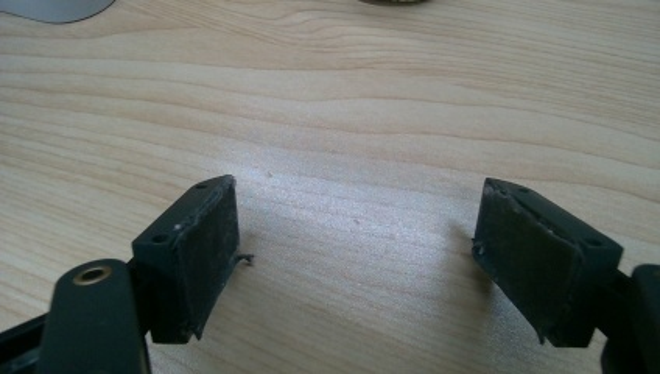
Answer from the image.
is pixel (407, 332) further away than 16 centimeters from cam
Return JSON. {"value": false}
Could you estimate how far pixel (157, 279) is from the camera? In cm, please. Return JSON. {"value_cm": 6.3}
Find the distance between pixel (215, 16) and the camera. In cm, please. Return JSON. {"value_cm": 15.4}
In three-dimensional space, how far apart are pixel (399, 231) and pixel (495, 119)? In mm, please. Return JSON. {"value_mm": 61}
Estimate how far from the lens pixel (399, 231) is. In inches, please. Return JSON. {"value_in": 4.2}
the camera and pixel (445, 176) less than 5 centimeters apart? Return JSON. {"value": false}
